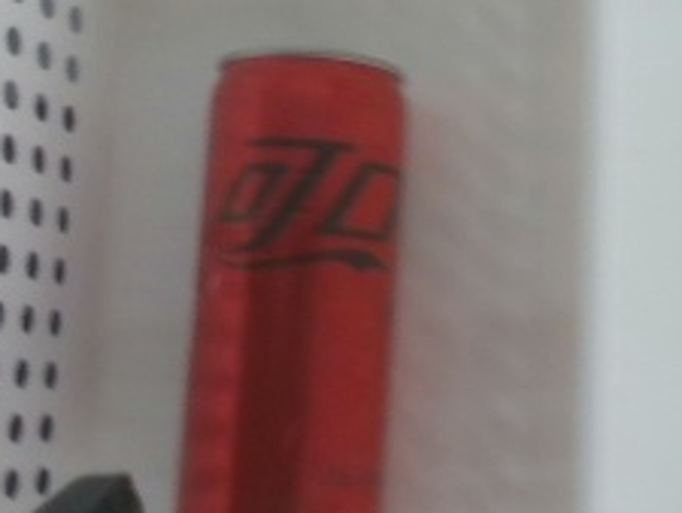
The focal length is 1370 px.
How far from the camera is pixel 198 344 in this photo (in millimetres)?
364

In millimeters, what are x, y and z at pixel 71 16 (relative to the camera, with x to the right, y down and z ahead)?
(-76, -69, 408)

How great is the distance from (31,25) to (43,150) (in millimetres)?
34

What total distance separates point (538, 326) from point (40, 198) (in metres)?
0.14

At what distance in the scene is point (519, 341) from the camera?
1.278 ft

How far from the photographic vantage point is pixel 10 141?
38.1 cm

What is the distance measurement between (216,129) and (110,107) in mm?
69

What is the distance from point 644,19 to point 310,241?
0.417ft

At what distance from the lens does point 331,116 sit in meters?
0.36

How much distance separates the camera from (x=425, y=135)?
0.40m

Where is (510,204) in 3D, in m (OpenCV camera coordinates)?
(0.049, -0.015, 0.396)

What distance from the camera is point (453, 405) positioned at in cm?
39.1

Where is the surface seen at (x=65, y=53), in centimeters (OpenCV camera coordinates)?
(-7.7, -5.8, 40.5)

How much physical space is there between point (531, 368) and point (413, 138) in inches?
3.01

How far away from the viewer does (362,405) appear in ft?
1.19

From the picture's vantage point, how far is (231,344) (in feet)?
1.16

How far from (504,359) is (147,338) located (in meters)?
0.11

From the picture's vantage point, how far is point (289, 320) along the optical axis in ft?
1.16
